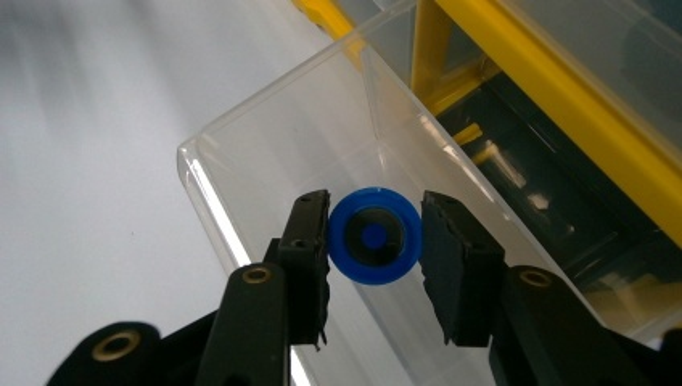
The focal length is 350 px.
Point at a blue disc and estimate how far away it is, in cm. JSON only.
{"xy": [375, 222], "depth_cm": 9.1}
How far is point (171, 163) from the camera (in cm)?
24.2
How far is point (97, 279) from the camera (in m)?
0.223
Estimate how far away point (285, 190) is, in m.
0.220
